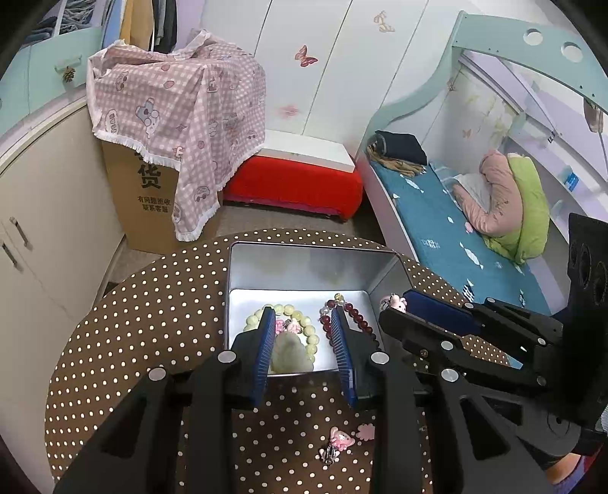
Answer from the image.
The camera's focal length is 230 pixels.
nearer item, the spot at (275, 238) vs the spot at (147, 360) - The spot at (147, 360)
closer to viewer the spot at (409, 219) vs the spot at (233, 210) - The spot at (409, 219)
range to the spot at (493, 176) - 100.6 centimeters
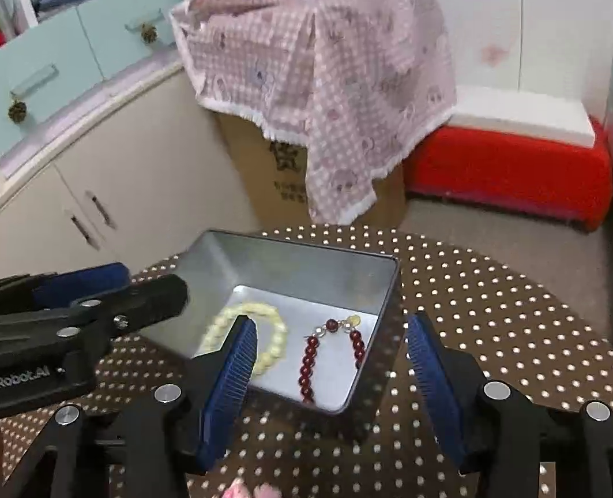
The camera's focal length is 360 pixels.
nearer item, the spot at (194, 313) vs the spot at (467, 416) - The spot at (467, 416)
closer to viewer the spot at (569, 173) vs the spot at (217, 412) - The spot at (217, 412)
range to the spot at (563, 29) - 84.7 centimeters
